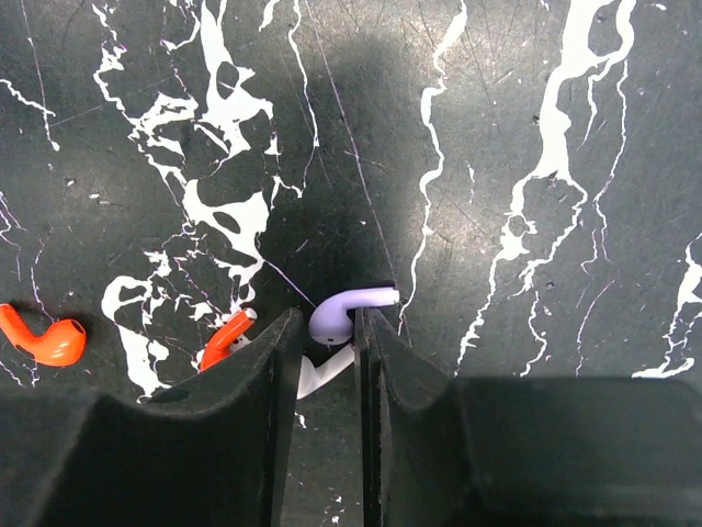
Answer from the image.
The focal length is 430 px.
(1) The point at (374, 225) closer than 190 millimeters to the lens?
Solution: Yes.
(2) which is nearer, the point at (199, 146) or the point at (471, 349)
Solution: The point at (199, 146).
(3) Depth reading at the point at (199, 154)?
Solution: 132 millimeters.
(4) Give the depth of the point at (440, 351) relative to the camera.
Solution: 159 millimeters.
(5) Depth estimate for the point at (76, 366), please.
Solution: 164 millimeters.
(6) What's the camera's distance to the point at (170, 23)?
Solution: 118 millimeters.
